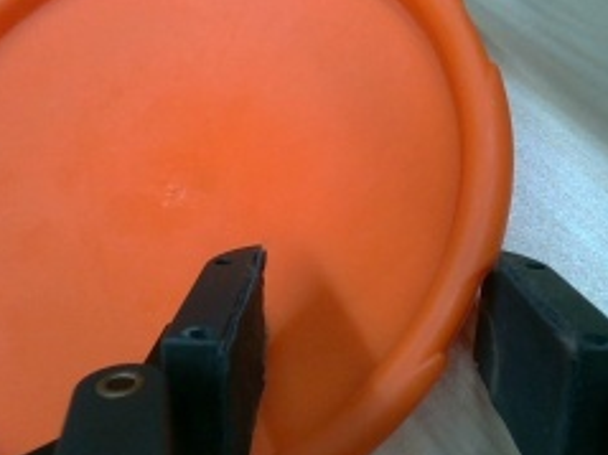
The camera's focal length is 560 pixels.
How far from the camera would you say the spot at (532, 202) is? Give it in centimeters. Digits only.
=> 11.8
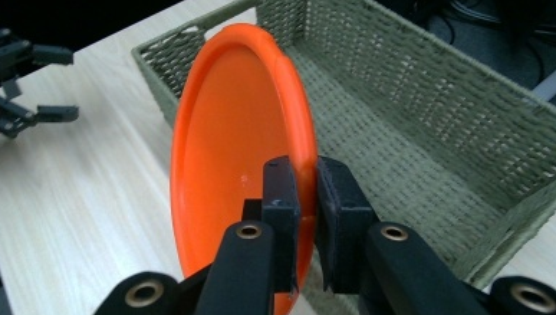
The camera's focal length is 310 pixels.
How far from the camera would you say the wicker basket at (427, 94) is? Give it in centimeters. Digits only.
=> 37.9
